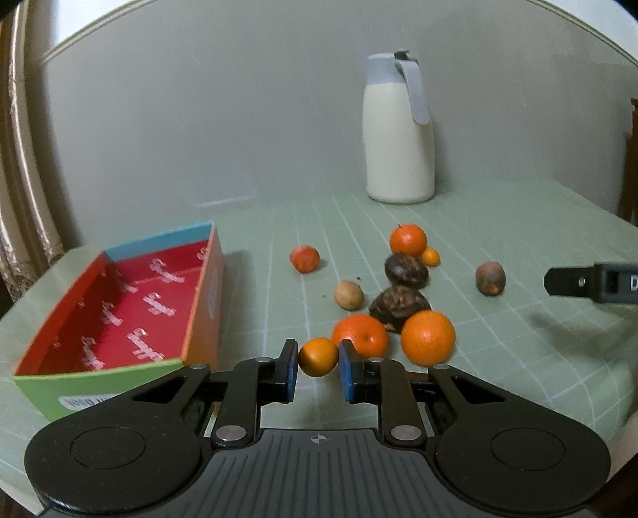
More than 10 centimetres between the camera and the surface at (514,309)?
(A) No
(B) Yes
(B)
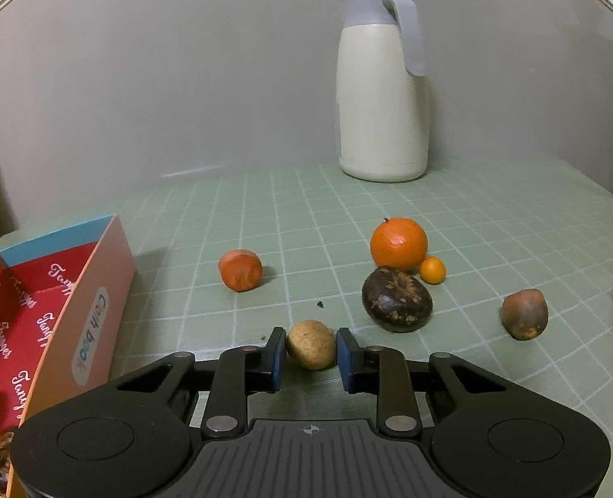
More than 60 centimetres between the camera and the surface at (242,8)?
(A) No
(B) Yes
(A)
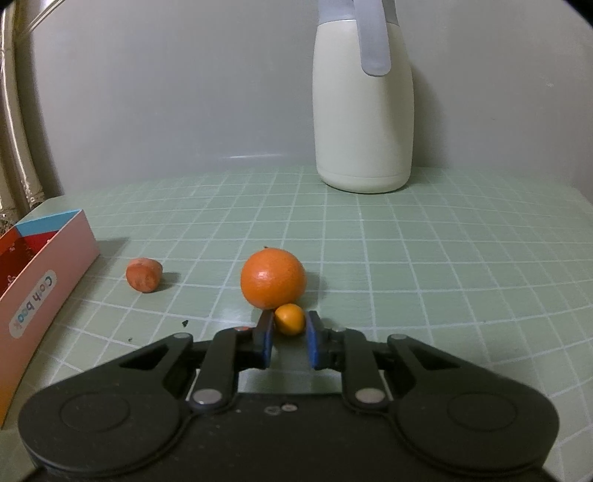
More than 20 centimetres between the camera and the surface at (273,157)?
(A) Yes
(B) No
(A)
